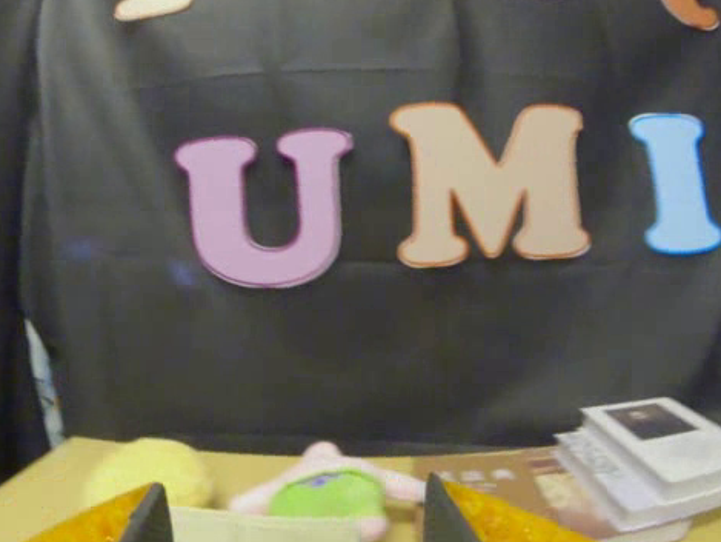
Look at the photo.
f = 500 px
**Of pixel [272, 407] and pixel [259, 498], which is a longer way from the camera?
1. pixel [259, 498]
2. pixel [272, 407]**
2

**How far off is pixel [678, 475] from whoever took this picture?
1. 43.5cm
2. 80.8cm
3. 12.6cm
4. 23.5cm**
1

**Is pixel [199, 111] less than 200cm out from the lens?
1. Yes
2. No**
1

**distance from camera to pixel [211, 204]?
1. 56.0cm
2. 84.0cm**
2

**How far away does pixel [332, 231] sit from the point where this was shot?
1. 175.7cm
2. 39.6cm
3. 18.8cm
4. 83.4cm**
4

